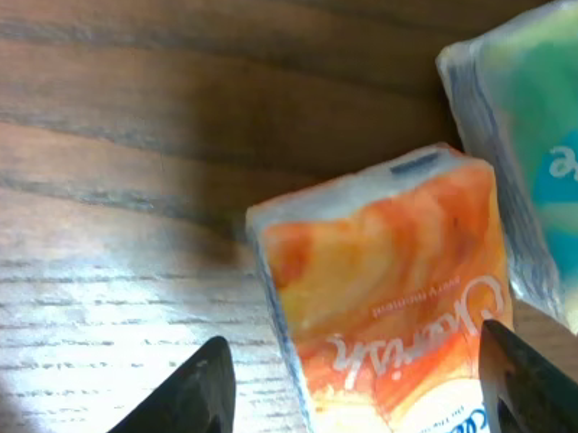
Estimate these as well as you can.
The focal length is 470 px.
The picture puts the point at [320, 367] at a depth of 0.092 m.
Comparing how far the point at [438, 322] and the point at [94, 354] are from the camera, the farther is the point at [94, 354].
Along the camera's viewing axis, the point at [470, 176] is 0.092 m out.
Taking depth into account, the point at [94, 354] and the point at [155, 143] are 0.055 m apart.
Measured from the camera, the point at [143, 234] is 0.118 m away.
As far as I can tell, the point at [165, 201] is 0.117 m from the camera.
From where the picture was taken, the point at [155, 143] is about 0.114 m away.
